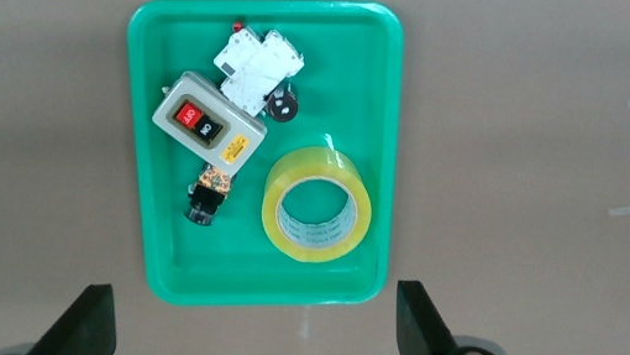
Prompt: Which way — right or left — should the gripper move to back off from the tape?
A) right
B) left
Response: B

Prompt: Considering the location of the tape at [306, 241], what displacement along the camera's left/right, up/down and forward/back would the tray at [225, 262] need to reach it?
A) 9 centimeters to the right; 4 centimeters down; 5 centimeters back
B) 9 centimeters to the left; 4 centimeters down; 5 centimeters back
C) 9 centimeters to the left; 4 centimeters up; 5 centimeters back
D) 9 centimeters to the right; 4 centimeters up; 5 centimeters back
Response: D

